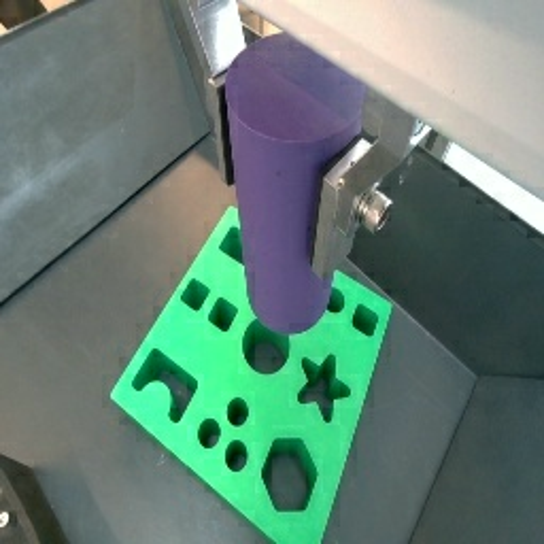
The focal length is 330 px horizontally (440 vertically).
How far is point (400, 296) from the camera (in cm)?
44.5
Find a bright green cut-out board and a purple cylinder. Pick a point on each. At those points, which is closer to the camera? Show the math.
Bright green cut-out board: at (205, 336), depth ≈ 36.9 cm
Purple cylinder: at (292, 111), depth ≈ 11.6 cm
Compare the depths: 11.6 < 36.9
Closer to the camera: purple cylinder
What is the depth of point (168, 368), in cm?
38.4
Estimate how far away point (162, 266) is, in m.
0.464
